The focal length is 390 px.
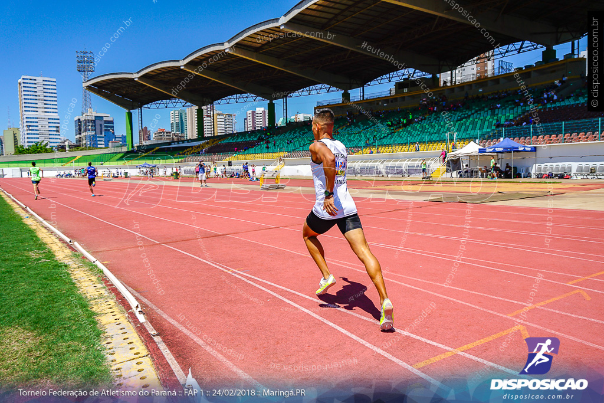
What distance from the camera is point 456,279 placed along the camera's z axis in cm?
523

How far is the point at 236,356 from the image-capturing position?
3275mm

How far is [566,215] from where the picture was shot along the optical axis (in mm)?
10688

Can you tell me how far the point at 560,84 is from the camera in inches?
1348

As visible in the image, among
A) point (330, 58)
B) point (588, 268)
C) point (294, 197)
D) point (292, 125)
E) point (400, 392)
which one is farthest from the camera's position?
point (292, 125)

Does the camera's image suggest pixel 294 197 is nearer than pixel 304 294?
No

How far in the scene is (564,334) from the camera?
11.5 ft

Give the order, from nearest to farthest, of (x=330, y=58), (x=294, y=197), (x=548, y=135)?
(x=294, y=197) → (x=548, y=135) → (x=330, y=58)

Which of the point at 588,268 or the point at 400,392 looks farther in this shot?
the point at 588,268

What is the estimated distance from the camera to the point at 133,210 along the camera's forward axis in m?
15.1

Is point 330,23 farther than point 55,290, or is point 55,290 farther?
point 330,23

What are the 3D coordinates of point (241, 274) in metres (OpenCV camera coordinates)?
(-0.90, 1.08, 5.75)

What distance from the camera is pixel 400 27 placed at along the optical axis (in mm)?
36812

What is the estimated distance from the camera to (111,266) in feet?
21.4

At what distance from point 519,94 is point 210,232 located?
37573 millimetres

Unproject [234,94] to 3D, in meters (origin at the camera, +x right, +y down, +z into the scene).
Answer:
(-11.65, -18.51, 66.56)

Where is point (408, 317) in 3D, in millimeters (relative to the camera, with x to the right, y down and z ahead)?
(1106, 1201, 4012)

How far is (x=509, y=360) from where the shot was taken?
3086 mm

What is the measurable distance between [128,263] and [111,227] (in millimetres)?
4814

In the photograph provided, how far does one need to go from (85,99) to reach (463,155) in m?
76.4

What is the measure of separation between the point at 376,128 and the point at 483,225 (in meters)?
38.2

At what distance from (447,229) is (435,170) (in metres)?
24.2

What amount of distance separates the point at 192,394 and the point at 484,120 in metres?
36.9
